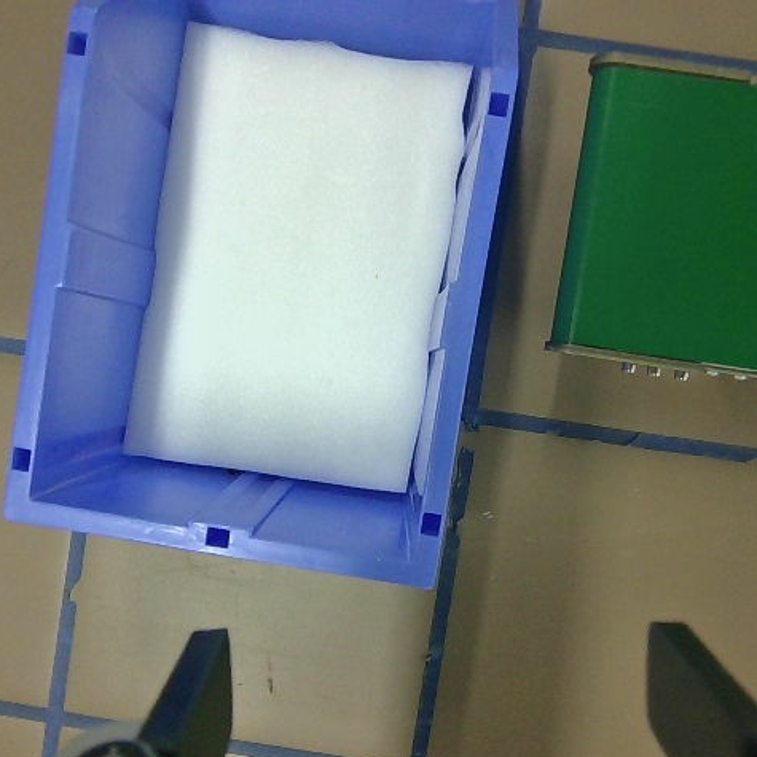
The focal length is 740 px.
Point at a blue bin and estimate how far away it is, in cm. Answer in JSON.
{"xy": [74, 482], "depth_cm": 37.5}
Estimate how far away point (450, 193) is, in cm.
43.1
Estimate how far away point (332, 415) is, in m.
0.437
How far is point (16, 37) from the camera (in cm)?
46.9
